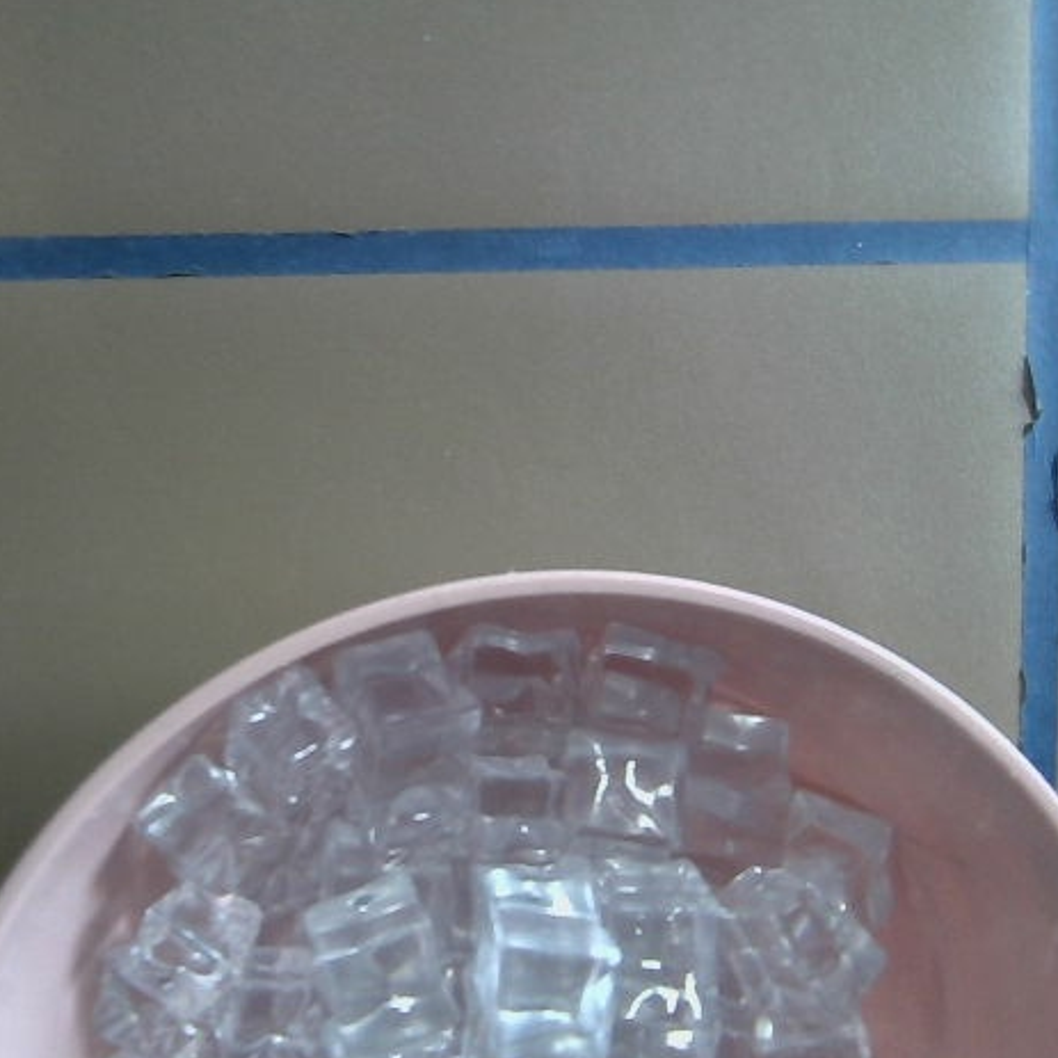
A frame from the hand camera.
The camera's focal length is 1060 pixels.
**Question:** Do you know how wide the small pale ice cube at (186, 956) is? Measure in centimetres. Roughly is fine. Tell me briefly.
**Answer:** The real width of the small pale ice cube at (186, 956) is roughly 2 cm.

